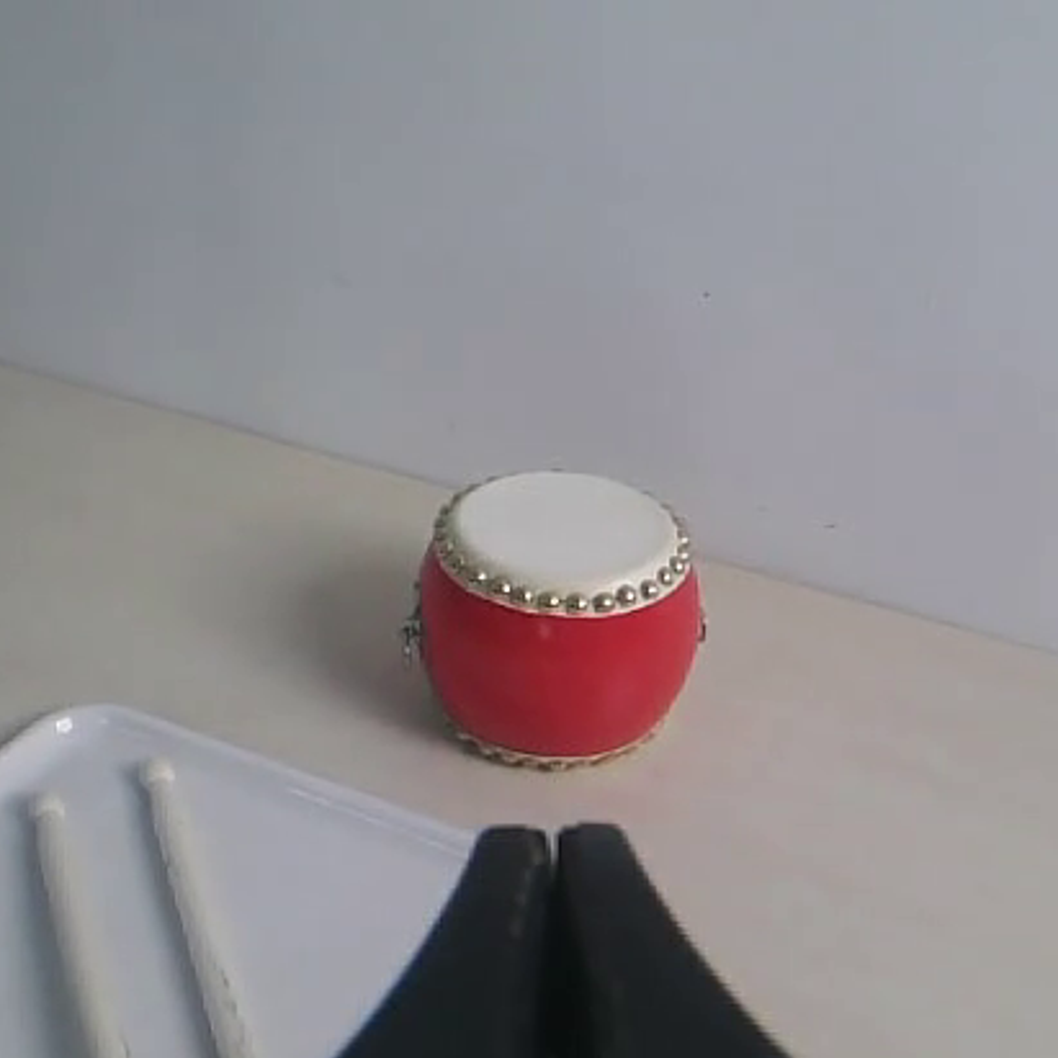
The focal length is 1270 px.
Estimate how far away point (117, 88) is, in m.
0.76
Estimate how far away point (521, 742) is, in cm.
57.3
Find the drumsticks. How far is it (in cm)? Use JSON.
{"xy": [202, 946], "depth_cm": 48.9}
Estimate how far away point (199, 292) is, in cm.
81.6
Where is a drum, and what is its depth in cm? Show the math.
Position in the image: (562, 621)
Opposite edges: (413, 619), (704, 619)
Apparent size = 704 − 413 = 291 px
Physical size ≈ 13.3 cm
Distance = focal length × physical size / apparent size = 1270 × 13.3 / 291 = 58.0 cm
